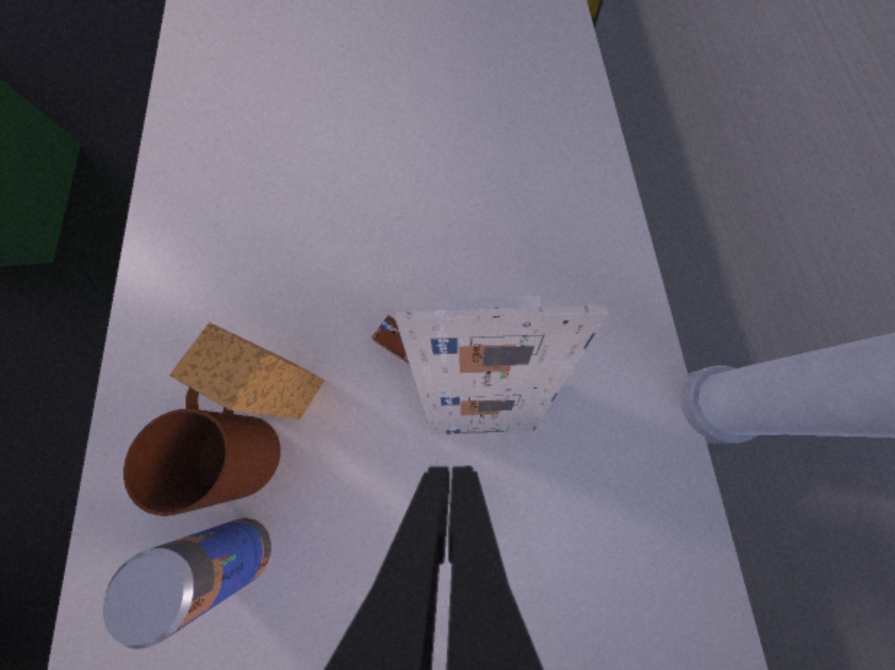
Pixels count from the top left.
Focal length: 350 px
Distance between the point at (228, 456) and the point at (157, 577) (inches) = 3.7 inches
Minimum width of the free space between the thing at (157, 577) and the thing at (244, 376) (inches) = 4.4 inches
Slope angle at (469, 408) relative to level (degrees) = 76 degrees
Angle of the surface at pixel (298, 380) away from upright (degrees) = 0 degrees
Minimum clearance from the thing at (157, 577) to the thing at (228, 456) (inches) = 0.8 inches
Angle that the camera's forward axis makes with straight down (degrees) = 17 degrees
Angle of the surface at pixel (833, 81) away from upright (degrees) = 0 degrees
